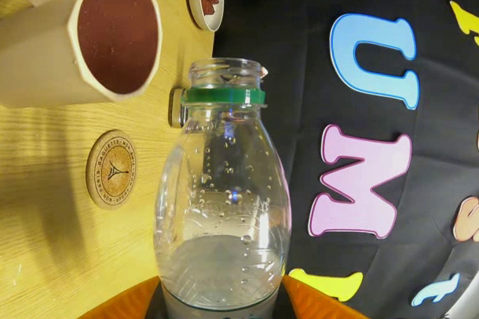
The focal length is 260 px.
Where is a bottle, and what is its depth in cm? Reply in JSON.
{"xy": [221, 224], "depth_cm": 9.1}
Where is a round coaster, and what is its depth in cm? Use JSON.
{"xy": [110, 173], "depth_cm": 26.5}
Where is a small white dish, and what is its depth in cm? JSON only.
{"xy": [207, 22], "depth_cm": 51.5}
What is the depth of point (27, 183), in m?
0.168
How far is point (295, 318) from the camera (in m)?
0.091
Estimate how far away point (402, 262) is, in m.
0.644
